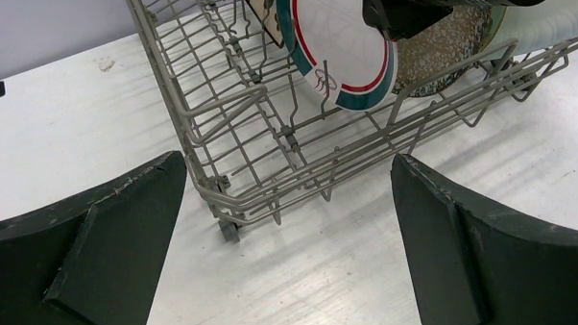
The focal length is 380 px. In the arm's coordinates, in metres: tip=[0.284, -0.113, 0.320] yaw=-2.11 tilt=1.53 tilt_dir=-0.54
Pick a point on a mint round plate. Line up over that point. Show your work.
Mint round plate: at (336, 50)
Where the gripper would land: (295, 312)
Error right in the picture ≈ 0.047 m
Error up in the picture ≈ 0.262 m
Picture right, in the arm's axes = (cos(yaw), sin(yaw)) = (cos(-2.11), sin(-2.11)) = (-0.513, -0.858)
Picture up, in the arm's axes = (-sin(yaw), cos(yaw)) = (0.858, -0.513)
Move = error right × picture right + error up × picture up = 0.047 × (-0.513, -0.858) + 0.262 × (0.858, -0.513) = (0.201, -0.175) m
Goal = tip + move = (0.284, -0.113) + (0.201, -0.175) = (0.485, -0.288) m
Distance to move = √(0.201² + (-0.175)²) = 0.267 m
Lined up before the move (within 0.02 m)? 0.267 ≥ 0.02, so no
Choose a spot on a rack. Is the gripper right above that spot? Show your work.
Rack: at (267, 146)
Where the gripper would land: (295, 312)
Error right in the picture ≈ -0.041 m
Error up in the picture ≈ 0.201 m
Picture right, in the arm's axes = (cos(yaw), sin(yaw)) = (cos(-2.11), sin(-2.11)) = (-0.513, -0.858)
Picture up, in the arm's axes = (-sin(yaw), cos(yaw)) = (0.858, -0.513)
Move = error right × picture right + error up × picture up = -0.041 × (-0.513, -0.858) + 0.201 × (0.858, -0.513) = (0.193, -0.068) m
Goal = tip + move = (0.284, -0.113) + (0.193, -0.068) = (0.477, -0.181) m
Distance to move = √(0.193² + (-0.068)²) = 0.205 m
Lined up (within 0.02 m)? 0.205 ≥ 0.02, so no
